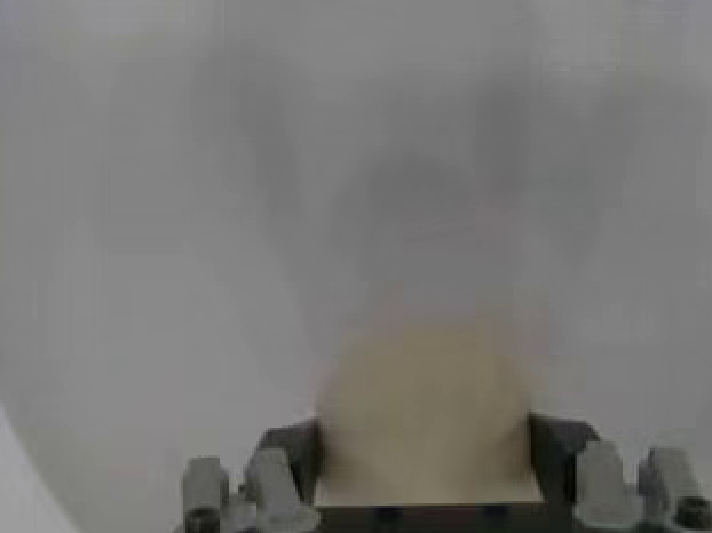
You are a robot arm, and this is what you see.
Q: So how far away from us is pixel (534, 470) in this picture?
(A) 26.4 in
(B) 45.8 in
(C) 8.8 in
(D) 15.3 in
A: C
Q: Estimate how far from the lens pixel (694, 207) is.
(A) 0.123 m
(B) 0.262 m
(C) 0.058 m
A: B
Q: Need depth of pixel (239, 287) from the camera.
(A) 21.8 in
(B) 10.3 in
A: B
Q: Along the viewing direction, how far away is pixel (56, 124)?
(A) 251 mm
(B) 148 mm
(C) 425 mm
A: A
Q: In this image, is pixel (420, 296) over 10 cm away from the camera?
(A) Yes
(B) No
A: A
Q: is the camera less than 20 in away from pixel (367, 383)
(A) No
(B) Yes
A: B
